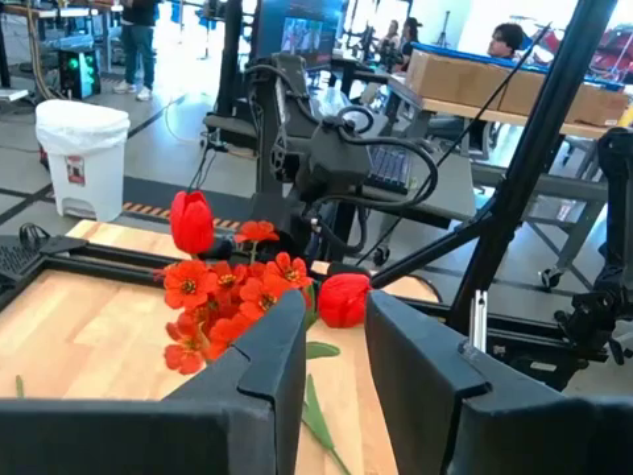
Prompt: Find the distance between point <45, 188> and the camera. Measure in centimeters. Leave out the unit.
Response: 262.8

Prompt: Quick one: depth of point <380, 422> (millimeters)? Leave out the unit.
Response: 581

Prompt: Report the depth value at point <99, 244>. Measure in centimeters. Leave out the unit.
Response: 76.8

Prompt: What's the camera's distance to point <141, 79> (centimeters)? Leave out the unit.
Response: 466.0

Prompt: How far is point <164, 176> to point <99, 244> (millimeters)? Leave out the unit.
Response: 2466

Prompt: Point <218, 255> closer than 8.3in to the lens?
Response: no

